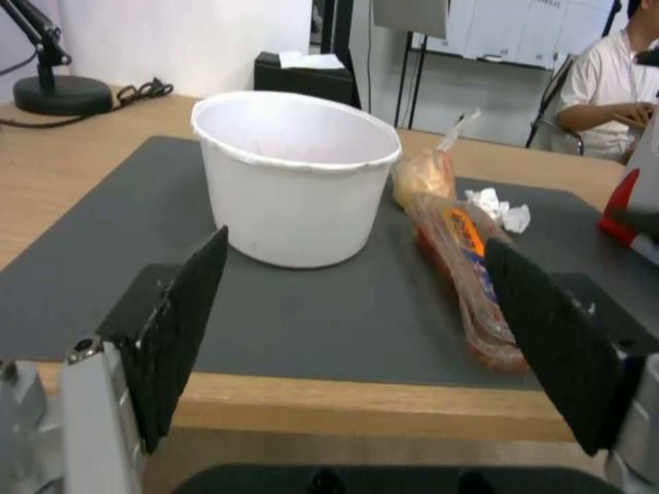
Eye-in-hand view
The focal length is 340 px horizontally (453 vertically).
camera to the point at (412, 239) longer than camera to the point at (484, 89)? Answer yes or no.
no
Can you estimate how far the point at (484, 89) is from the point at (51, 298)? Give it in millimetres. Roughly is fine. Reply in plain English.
The real-world distance between the point at (51, 298) and the point at (484, 89) is approximately 3390mm.
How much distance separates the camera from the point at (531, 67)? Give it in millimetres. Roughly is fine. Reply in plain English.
The range from the camera to the point at (531, 67) is 2877mm.
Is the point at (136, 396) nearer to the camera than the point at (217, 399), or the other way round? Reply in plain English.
When the point at (217, 399) and the point at (136, 396) are compared by distance to the camera, the closer is the point at (136, 396).
